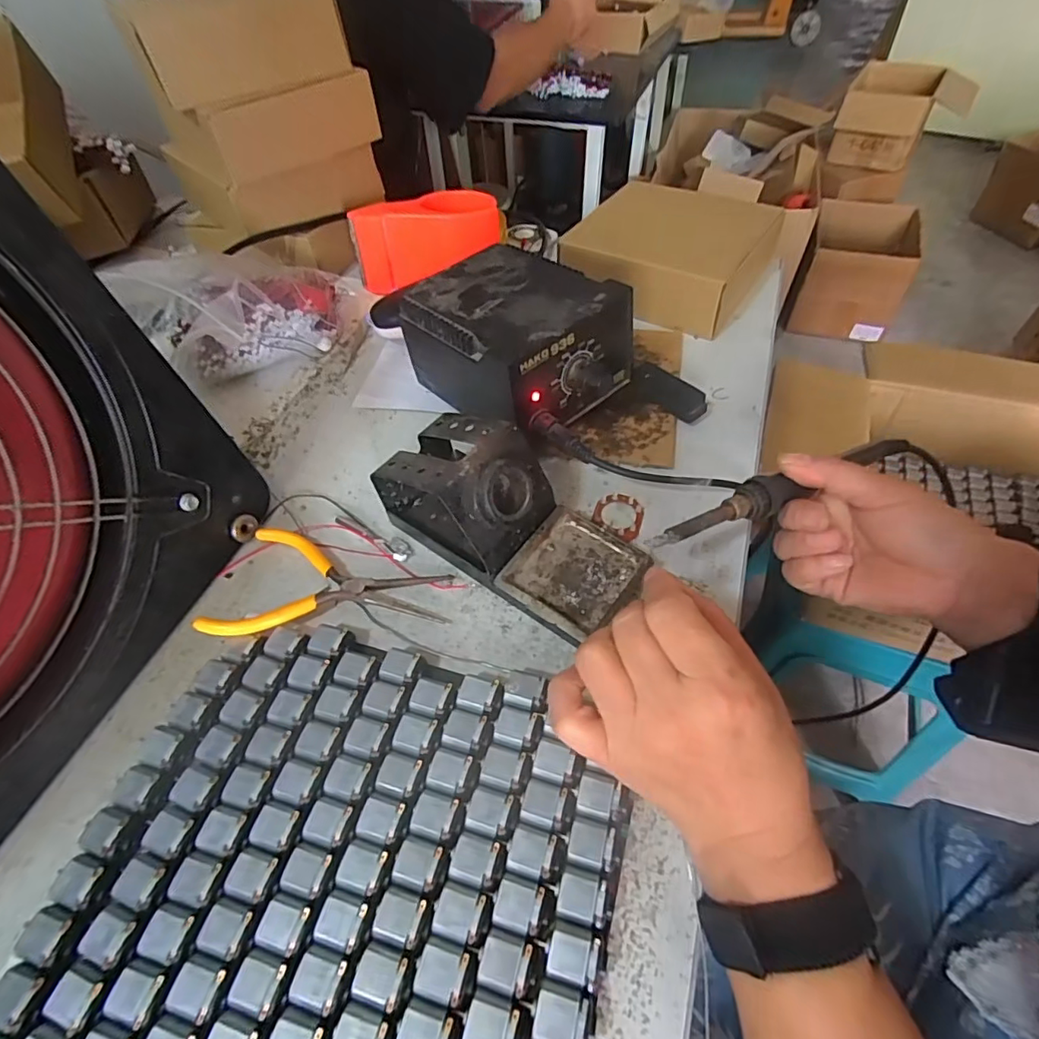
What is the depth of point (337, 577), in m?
0.321
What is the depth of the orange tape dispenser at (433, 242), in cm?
53.9
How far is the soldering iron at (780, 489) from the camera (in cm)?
31.3
